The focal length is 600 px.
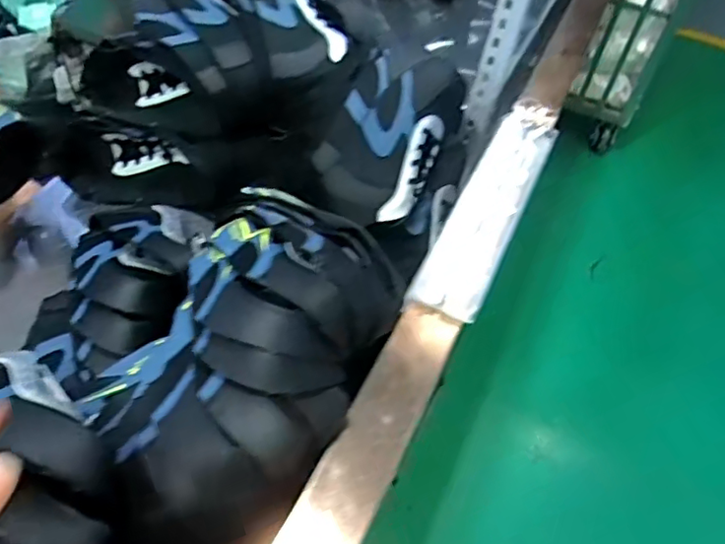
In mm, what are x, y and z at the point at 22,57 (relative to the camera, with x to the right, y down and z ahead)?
(-667, -420, 1179)

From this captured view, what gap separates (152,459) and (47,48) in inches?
42.73

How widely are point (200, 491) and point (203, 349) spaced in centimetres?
10.1

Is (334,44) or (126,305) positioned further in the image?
(334,44)

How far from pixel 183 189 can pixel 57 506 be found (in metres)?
0.559

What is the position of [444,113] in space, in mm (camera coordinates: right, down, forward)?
(92, -178, 676)

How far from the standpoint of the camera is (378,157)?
2.098ft

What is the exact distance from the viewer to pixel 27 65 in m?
1.187

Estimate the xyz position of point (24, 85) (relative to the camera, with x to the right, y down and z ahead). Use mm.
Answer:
(-670, -370, 1192)

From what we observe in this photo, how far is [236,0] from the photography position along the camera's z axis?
27.62 inches

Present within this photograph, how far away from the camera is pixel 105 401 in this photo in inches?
20.54

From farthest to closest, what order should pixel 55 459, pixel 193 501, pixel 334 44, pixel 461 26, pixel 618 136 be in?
pixel 618 136 → pixel 461 26 → pixel 334 44 → pixel 193 501 → pixel 55 459

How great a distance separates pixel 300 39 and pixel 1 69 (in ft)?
2.677

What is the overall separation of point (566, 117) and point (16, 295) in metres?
1.832

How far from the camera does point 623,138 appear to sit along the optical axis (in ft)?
7.108

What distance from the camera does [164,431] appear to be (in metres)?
0.431

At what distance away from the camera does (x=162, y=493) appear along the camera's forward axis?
0.410 metres

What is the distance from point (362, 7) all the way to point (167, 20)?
64.0 cm

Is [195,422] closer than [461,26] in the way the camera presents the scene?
Yes

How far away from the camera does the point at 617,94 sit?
6.740 feet

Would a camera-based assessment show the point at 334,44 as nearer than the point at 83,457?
No

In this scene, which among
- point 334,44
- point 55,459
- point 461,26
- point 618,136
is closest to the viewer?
point 55,459

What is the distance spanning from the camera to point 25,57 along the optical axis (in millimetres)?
1183
